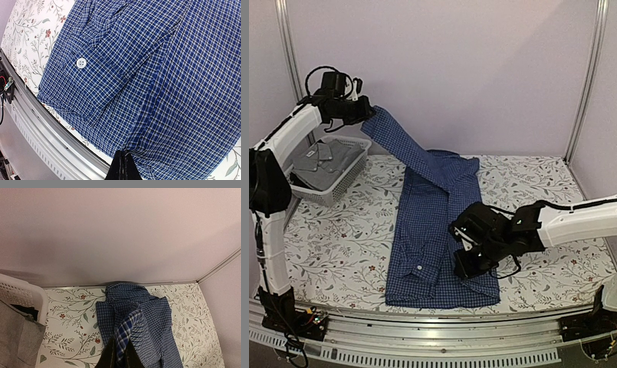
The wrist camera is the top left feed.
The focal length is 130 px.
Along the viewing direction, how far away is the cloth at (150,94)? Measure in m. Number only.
0.137

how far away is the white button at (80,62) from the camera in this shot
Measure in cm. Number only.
14.5

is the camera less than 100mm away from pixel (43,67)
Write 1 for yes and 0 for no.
0

